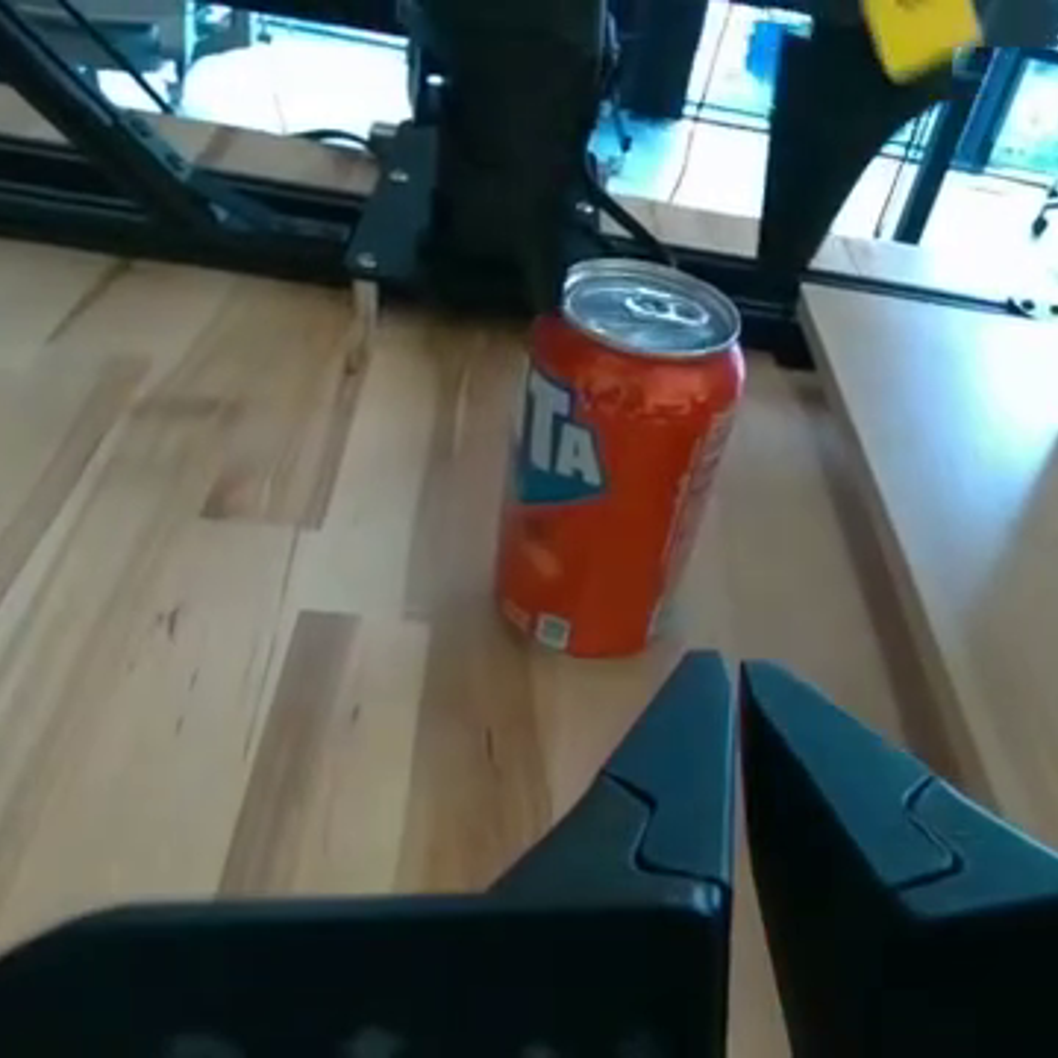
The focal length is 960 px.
1. Next: overall length of the can. (in inches) Digits only.
5.2
2. In this image, is the can narrower than 3.9 inches? Return a boolean.
True
3. What distance is the can from the camera at, in inches? Digits only.
10.6
4. Can you tell how far the shelf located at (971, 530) is from the camera, in inches? Digits only.
14.1
